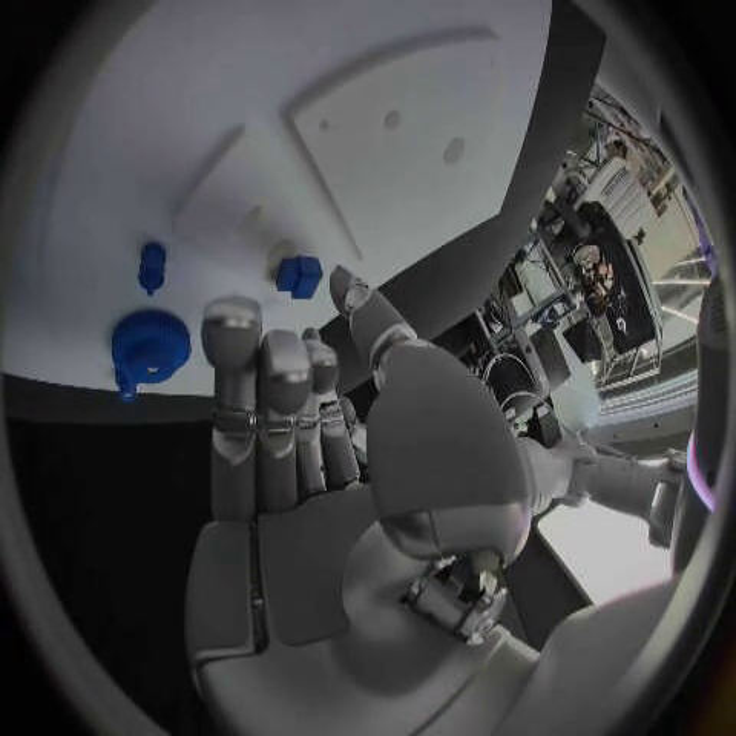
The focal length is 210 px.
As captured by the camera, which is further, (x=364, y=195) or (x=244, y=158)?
(x=364, y=195)

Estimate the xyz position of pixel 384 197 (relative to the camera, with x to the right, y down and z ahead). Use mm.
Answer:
(14, -84, 111)

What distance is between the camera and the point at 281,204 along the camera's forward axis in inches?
3.39

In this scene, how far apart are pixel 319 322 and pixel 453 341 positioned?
1169 mm

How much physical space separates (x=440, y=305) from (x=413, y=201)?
0.27 meters

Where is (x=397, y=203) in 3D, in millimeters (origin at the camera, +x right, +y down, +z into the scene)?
(24, -87, 119)

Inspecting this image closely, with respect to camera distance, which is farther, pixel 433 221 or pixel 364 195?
pixel 433 221

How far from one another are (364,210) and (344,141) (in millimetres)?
43

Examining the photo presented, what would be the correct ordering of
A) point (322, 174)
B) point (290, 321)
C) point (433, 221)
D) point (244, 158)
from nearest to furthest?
point (244, 158)
point (322, 174)
point (433, 221)
point (290, 321)

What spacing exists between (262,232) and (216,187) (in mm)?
33

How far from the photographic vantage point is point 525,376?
0.97 meters

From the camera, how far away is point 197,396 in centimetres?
21.6

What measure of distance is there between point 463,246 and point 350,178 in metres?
0.18

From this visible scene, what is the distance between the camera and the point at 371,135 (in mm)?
74

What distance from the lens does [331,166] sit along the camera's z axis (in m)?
0.08

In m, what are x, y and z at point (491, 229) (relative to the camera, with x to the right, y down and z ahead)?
(0.158, -0.135, 0.202)

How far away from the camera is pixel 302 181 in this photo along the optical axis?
0.272ft

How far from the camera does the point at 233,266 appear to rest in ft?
0.32

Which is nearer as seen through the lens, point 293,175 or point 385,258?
point 293,175

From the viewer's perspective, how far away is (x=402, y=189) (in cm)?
11.0

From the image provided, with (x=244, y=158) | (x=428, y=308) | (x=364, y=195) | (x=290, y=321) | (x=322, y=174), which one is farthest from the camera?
(x=428, y=308)

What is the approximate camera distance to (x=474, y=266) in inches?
10.74

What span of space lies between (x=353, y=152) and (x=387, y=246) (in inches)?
3.16
